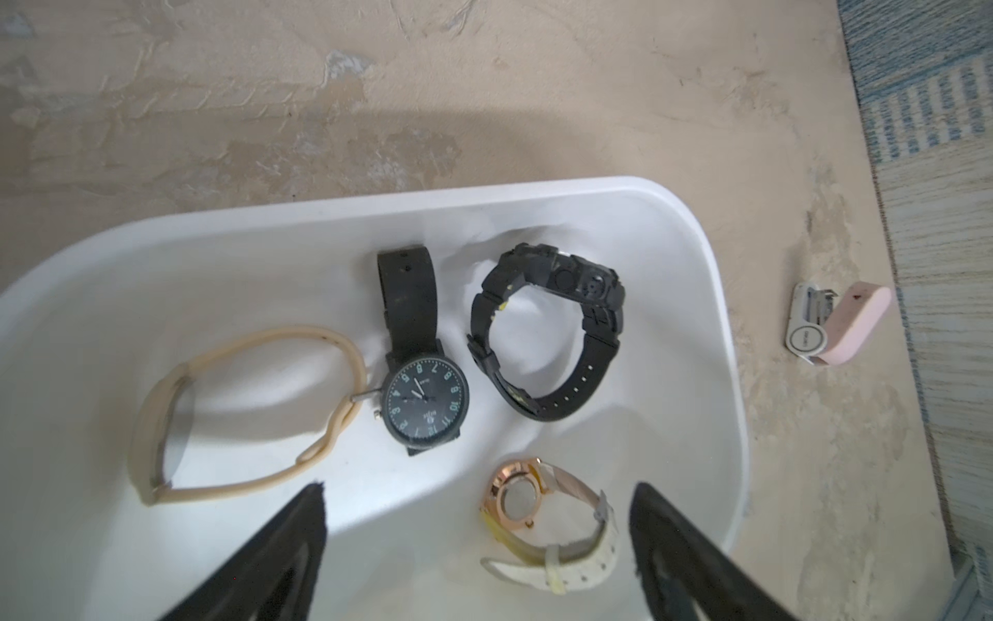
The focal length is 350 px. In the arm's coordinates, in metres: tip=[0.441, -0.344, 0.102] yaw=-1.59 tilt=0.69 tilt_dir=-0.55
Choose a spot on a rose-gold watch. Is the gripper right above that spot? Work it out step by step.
Rose-gold watch: pixel (516, 497)
Where the gripper would land: (421, 437)
Gap right in the image ≈ 0.052 m
Gap up in the image ≈ -0.034 m
Image right, in the arm's axes = (cos(yaw), sin(yaw)) = (cos(-1.59), sin(-1.59)) = (-0.019, -1.000)
Image up, in the arm's axes = (-sin(yaw), cos(yaw)) = (1.000, -0.019)
Move = gap right × image right + gap up × image up = 0.052 × (-0.019, -1.000) + (-0.034) × (1.000, -0.019) = (-0.035, -0.051) m
Target = tip + move = (0.441, -0.344) + (-0.035, -0.051) = (0.406, -0.395) m
Distance to move = √((-0.035)² + (-0.051)²) = 0.062 m
Lined up (within 0.02 m)? 0.062 ≥ 0.02, so no
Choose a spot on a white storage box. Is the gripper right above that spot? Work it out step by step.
White storage box: pixel (720, 322)
Where the gripper would land: (421, 437)
Gap right in the image ≈ 0.126 m
Gap up in the image ≈ 0.048 m
Image right, in the arm's axes = (cos(yaw), sin(yaw)) = (cos(-1.59), sin(-1.59)) = (-0.019, -1.000)
Image up, in the arm's axes = (-sin(yaw), cos(yaw)) = (1.000, -0.019)
Move = gap right × image right + gap up × image up = 0.126 × (-0.019, -1.000) + 0.048 × (1.000, -0.019) = (0.046, -0.127) m
Target = tip + move = (0.441, -0.344) + (0.046, -0.127) = (0.487, -0.471) m
Distance to move = √(0.046² + (-0.127)²) = 0.135 m
Lined up (within 0.02 m)? 0.135 ≥ 0.02, so no
